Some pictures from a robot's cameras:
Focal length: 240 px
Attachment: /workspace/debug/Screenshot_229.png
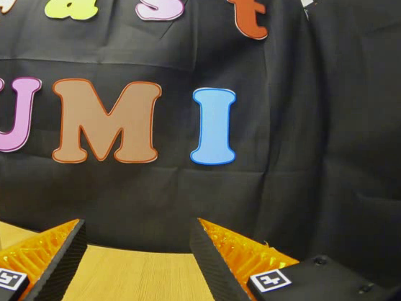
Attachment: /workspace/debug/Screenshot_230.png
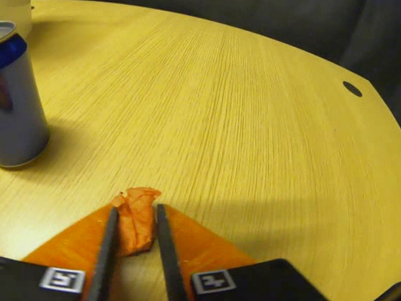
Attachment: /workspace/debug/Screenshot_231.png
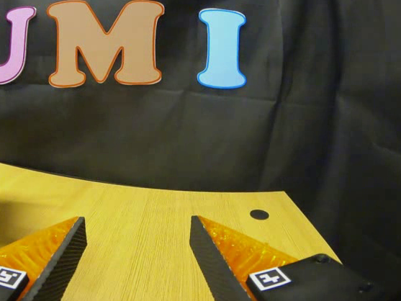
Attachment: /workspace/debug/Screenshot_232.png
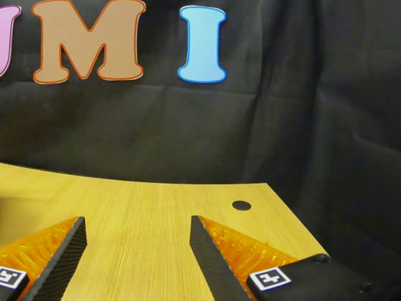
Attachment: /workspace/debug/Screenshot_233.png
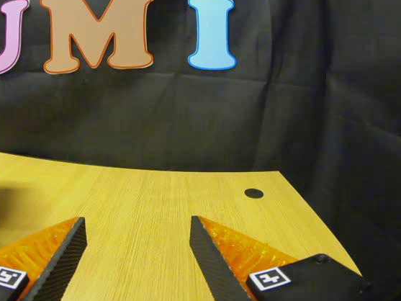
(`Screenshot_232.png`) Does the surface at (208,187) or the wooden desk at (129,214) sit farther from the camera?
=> surface at (208,187)
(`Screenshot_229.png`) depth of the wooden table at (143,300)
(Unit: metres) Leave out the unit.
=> 0.417
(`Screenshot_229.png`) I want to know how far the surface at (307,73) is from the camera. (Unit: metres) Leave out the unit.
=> 0.838
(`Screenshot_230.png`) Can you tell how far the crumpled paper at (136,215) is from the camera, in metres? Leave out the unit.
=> 0.132
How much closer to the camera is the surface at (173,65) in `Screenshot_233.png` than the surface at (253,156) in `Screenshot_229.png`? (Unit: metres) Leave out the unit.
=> 0.122
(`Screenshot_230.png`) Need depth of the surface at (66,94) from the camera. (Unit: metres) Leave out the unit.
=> 0.207
